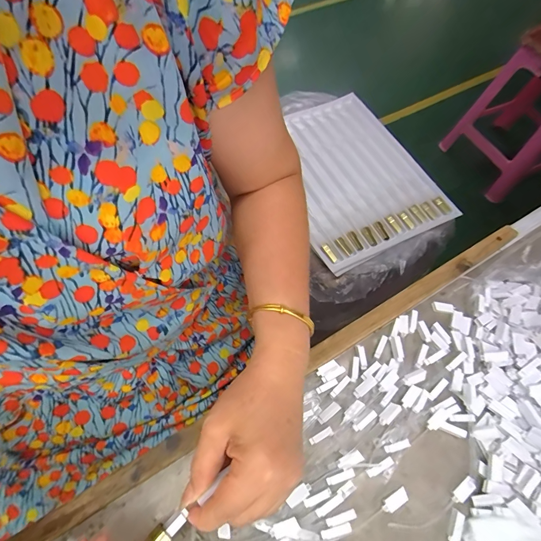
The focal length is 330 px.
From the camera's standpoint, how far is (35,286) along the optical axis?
0.604 ft

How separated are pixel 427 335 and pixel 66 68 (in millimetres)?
372

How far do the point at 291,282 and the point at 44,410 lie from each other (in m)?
0.277

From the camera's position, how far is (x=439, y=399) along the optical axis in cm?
33.3

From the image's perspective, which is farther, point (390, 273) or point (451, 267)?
point (390, 273)

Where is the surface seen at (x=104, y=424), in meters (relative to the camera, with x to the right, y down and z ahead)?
(-0.176, 0.163, 0.348)

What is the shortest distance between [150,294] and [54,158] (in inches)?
4.39

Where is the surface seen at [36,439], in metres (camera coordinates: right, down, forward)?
(-0.235, 0.170, 0.330)

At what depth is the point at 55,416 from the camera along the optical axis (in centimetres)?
33.0

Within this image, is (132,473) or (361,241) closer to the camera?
(132,473)

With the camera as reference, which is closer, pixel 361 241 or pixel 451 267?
pixel 451 267

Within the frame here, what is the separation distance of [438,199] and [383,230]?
0.522ft

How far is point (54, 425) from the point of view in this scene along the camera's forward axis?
33.0 cm

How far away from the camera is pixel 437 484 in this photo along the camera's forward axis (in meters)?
0.302

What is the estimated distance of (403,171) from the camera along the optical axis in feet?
2.430

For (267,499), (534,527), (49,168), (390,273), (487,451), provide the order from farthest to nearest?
(390,273)
(487,451)
(534,527)
(267,499)
(49,168)

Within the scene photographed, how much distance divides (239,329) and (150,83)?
0.290 meters

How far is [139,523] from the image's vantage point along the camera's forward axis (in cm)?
27.8

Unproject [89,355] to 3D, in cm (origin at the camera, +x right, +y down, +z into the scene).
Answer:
(-12.9, 6.0, 23.3)

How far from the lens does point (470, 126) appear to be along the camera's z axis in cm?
139.0

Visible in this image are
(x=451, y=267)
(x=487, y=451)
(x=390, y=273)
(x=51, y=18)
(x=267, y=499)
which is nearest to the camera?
(x=51, y=18)

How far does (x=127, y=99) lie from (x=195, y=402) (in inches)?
12.73

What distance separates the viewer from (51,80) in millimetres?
146
